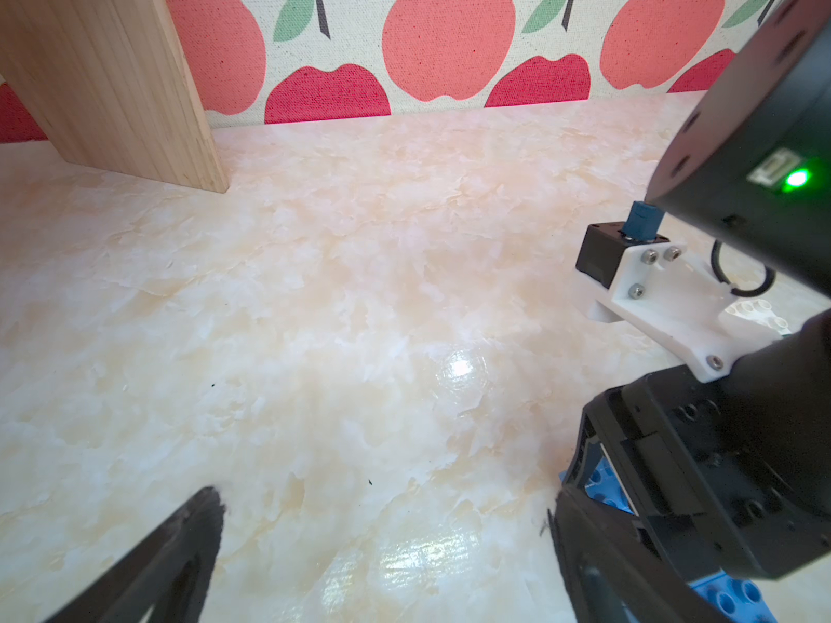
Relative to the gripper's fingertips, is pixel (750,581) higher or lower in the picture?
Lower.
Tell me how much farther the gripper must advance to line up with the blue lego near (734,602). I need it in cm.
1.1 centimetres.
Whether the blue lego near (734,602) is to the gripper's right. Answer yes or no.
Yes.
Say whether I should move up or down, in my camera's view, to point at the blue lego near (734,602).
Down.
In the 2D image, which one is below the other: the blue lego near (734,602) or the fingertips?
The blue lego near (734,602).
